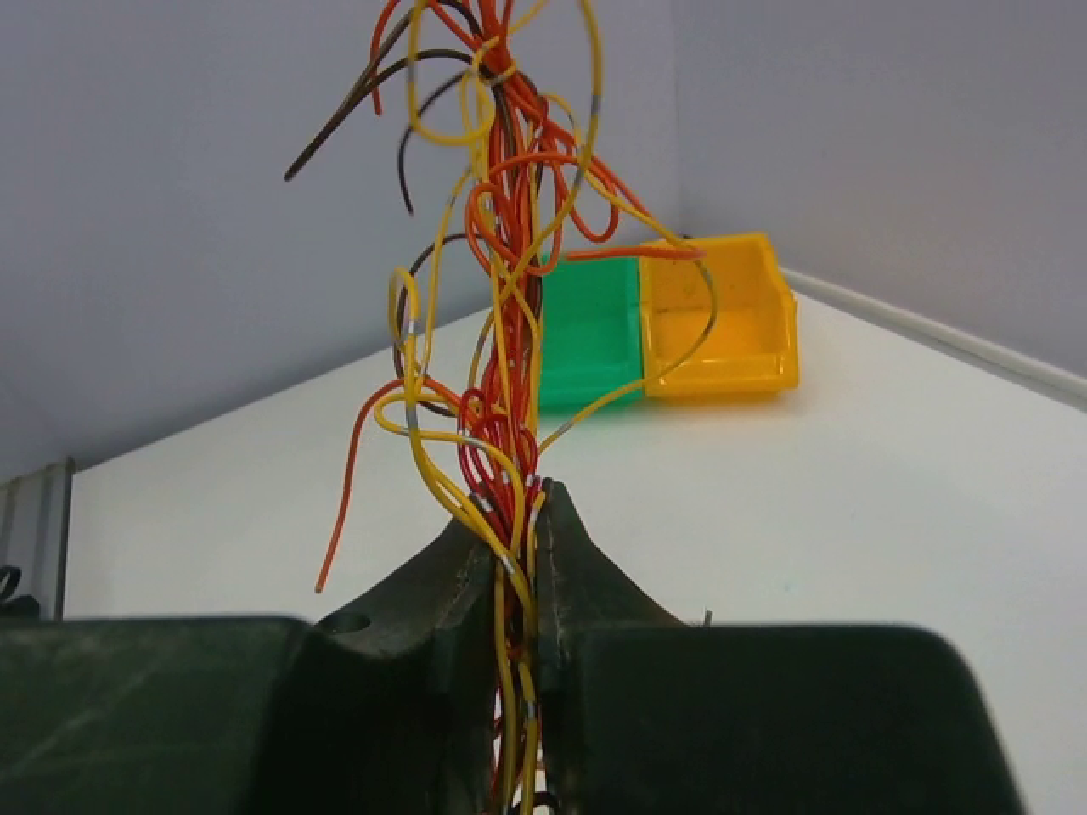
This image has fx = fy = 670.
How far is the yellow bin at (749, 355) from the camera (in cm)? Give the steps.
Actual size ~ 11.9 cm
Opposite edges: (640, 319), (795, 310)
Size in pixels = sqrt((795 - 640)**2 + (319 - 310)**2) = 155 px
Depth = focal length * actual size / size in pixels = 670 * 11.9 / 155 = 51.4 cm
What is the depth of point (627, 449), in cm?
50.9
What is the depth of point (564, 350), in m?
0.57
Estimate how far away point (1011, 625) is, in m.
0.35
